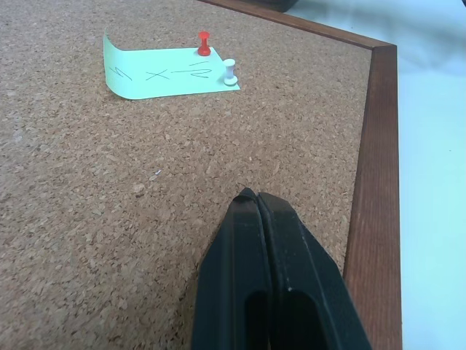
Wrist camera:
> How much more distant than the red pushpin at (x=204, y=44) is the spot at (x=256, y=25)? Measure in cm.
4.6 cm
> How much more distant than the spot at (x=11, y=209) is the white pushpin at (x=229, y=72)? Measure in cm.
6.1 cm
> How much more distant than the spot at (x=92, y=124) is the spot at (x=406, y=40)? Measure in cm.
13.1 cm
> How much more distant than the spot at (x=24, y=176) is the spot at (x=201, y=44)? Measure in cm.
7.3 cm
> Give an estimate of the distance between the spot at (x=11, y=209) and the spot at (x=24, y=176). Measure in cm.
1.5 cm
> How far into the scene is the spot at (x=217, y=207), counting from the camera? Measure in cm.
10.6 cm
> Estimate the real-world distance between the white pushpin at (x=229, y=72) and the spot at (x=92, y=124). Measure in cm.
7.5 cm
